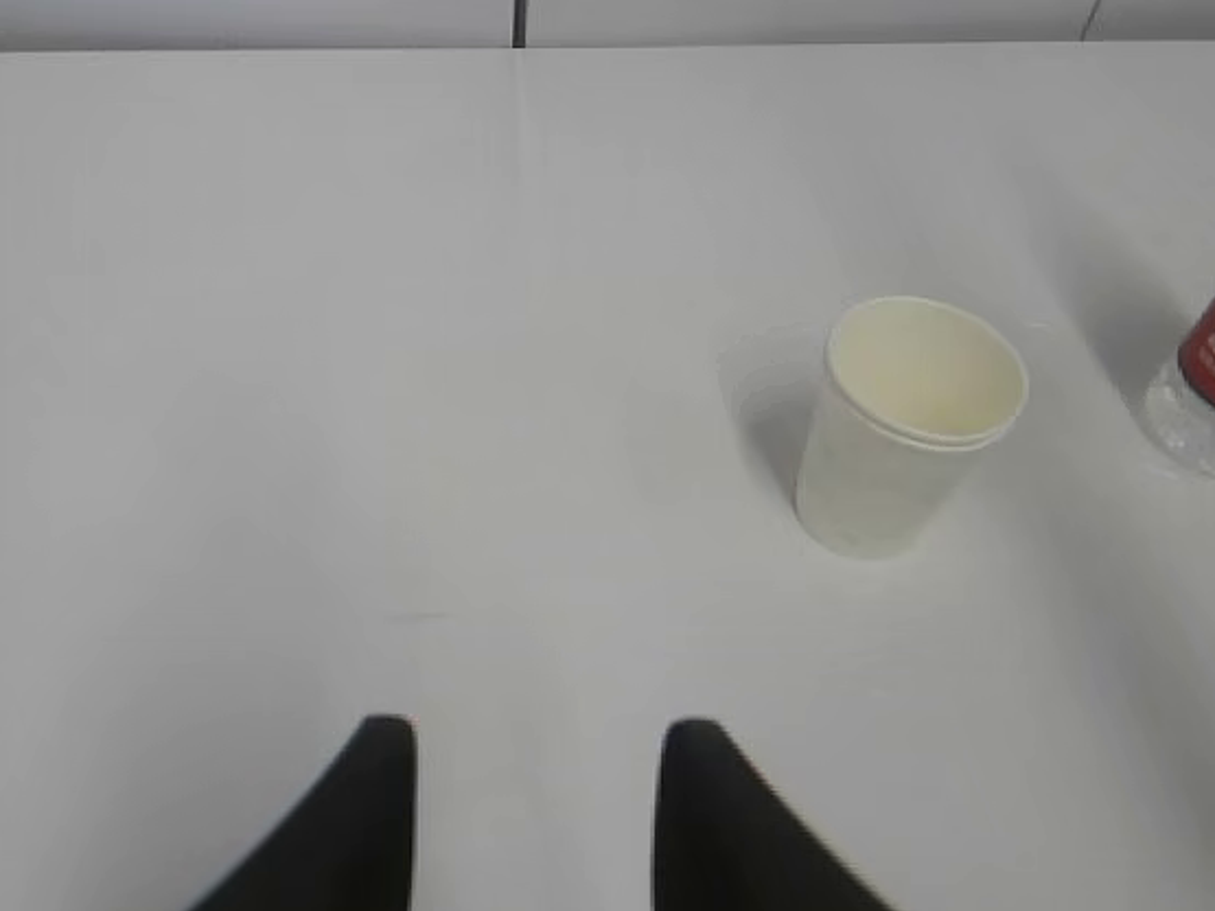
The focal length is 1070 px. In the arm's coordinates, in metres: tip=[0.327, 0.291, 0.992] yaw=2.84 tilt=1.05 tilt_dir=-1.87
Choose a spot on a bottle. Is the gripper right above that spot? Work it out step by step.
Bottle: at (1196, 393)
Where the gripper would land: below the image
Gap right in the image ≈ 0.275 m
Gap up in the image ≈ 0.266 m
Image right, in the arm's axes = (cos(yaw), sin(yaw)) = (cos(2.84), sin(2.84)) = (-0.955, 0.297)
Image up, in the arm's axes = (-sin(yaw), cos(yaw)) = (-0.297, -0.955)
Move = gap right × image right + gap up × image up = 0.275 × (-0.955, 0.297) + 0.266 × (-0.297, -0.955) = (-0.342, -0.172) m
New position = tip + move = (0.327, 0.291) + (-0.342, -0.172) = (-0.015, 0.119) m
Length of the move = √((-0.342)² + (-0.172)²) = 0.383 m
Lined up (within 0.02 m)? 0.383 ≥ 0.02, so no
